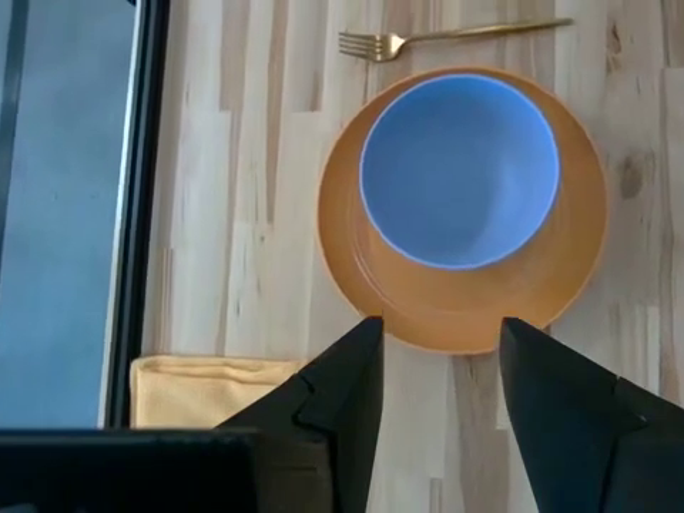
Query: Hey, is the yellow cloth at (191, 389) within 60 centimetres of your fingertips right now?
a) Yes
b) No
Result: a
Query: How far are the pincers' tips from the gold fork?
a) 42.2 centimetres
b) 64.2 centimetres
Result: a
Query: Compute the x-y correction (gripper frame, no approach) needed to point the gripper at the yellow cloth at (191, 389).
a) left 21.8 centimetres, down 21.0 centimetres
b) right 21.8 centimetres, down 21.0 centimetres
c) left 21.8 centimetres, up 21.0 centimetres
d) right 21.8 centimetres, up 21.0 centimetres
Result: a
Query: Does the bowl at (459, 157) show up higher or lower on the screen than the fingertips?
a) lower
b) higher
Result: b
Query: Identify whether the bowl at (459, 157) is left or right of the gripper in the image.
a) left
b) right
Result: b
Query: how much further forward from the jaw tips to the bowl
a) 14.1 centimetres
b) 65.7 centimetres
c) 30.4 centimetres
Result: c
